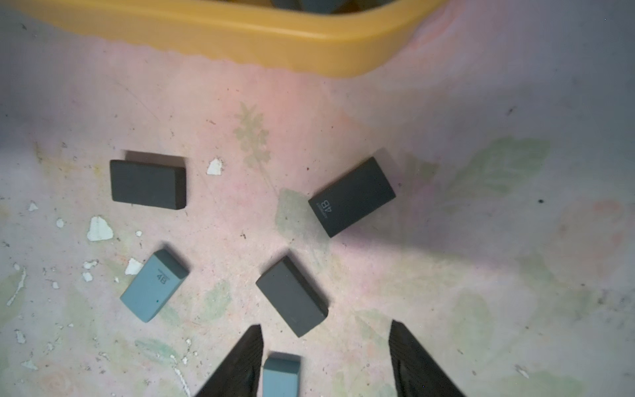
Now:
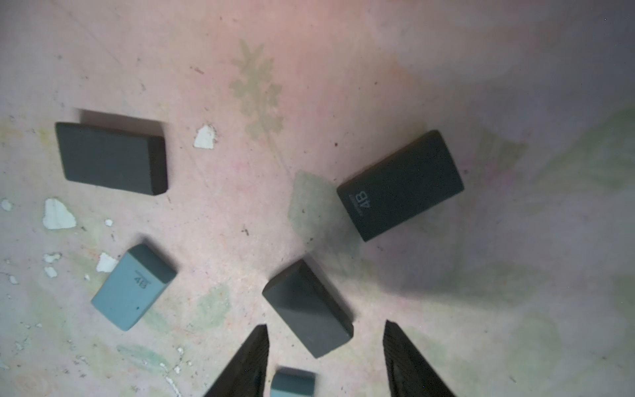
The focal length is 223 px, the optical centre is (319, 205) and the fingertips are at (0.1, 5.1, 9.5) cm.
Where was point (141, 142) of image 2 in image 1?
[170, 171]
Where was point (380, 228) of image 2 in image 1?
[340, 227]
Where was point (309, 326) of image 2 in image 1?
[292, 308]
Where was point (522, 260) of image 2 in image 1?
[450, 249]
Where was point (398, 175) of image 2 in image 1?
[349, 188]
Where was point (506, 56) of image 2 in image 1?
[416, 107]
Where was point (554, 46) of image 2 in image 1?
[446, 100]
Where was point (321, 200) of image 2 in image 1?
[299, 209]
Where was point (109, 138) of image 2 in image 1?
[147, 169]
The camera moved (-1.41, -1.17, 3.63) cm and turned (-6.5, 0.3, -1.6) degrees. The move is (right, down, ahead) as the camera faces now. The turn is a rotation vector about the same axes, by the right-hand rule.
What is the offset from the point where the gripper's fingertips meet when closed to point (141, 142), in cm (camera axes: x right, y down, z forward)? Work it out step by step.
In image 1: (170, 171)
Lens distortion: small
Corrected for the turn = (170, 171) rotated by (6.5, -0.3, 1.6) degrees = (166, 140)
Shift in x = 166 - 141 = 25 px
Pixels from centre = 166 - 319 = -153 px
Depth = (focal length * move right - pixels from centre * move ahead) / shift = (223 * (-1.41) - (-153) * 3.63) / 25 = (-314.43 - (-555.39)) / 25 = 240.96 / 25 = 9.6 cm
Right of the camera ~ -7.8 cm
Down from the camera ~ -2.6 cm
From the fingertips = (right, down, depth) - fingertips = (-7.8, -2.6, 9.6) - (0.1, 5.1, 9.5) = (-7.9, -7.7, 0.1) cm
Is that point where the fingertips would close? no
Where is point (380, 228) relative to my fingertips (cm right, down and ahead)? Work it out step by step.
In image 1: (340, 227)
Lens distortion: small
Corrected for the turn = (340, 227) rotated by (6.5, -0.3, 1.6) degrees = (338, 202)
Shift in x = 338 - 380 = -42 px
Pixels from centre = 338 - 319 = 19 px
Depth = (focal length * move right - pixels from centre * move ahead) / shift = (223 * (-1.41) - 19 * 3.63) / (-42) = (-314.43 - 68.97) / (-42) = -383.4 / (-42) = 9.1 cm
Right of the camera = (x - centre x) * depth / focal length = (380 - 319) * 9.1 / 223 = 2.5 cm
Down from the camera = (y - centre y) * depth / focal length = (228 - 205) * 9.1 / 223 = 0.9 cm
From the fingertips = (right, down, depth) - fingertips = (2.5, 0.9, 9.1) - (0.1, 5.1, 9.5) = (2.4, -4.2, -0.4) cm
Is that point where the fingertips would close? no
